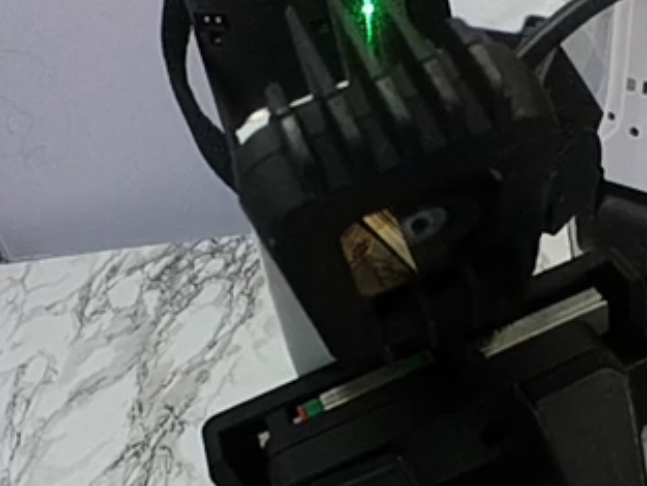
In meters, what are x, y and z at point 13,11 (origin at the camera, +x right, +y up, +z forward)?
(-0.337, 0.255, 0.686)

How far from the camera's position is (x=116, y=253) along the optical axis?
77.0cm

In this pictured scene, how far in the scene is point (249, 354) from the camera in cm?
58.3

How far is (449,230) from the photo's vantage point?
0.09m

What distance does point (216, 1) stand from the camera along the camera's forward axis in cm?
15.9

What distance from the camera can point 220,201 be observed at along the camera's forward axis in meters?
0.79

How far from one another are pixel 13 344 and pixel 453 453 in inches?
25.94

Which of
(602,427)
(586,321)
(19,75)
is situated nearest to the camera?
(602,427)

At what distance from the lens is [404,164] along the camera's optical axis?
0.07 metres

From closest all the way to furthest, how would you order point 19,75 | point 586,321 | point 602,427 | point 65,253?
point 602,427 < point 586,321 < point 19,75 < point 65,253

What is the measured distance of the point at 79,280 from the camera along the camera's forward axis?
29.42 inches

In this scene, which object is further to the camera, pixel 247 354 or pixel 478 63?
pixel 247 354

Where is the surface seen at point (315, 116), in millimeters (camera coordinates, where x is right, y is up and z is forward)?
(-1, 13, 71)

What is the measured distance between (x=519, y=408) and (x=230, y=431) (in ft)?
0.19

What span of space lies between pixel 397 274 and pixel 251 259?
0.61 m

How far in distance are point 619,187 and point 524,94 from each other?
0.38 m

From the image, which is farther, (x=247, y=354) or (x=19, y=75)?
(x=19, y=75)

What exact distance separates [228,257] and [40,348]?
21.5 cm

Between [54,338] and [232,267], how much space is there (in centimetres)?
19.7

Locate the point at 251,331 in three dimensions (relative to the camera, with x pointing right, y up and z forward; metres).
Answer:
(-0.064, -0.077, 0.607)

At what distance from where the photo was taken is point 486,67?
0.07 m

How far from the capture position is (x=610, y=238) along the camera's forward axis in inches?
16.78
